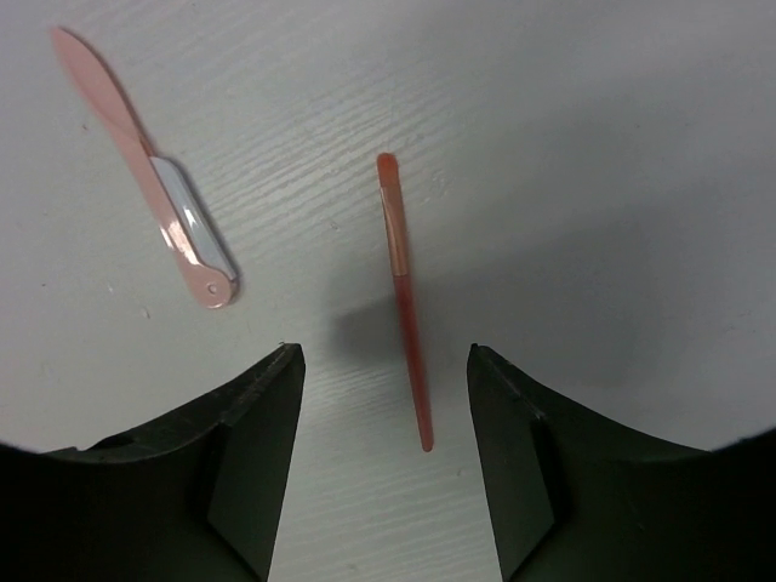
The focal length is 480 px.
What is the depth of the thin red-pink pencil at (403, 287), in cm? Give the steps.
Real size ~ 10.5 cm
Endpoints: (385, 152), (427, 452)
Size in pixels = sqrt((427 - 385)**2 + (452 - 152)**2) = 303 px
Distance = focal length * real size / size in pixels = 480 * 10.5 / 303 = 16.6 cm
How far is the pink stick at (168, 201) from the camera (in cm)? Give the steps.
Real size ~ 10.1 cm
Endpoints: (73, 33), (227, 304)
Size in pixels = sqrt((227 - 73)**2 + (304 - 33)**2) = 312 px
Distance = focal length * real size / size in pixels = 480 * 10.1 / 312 = 15.5 cm
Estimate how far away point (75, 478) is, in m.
0.045
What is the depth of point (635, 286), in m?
0.150
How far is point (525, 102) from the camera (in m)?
0.141
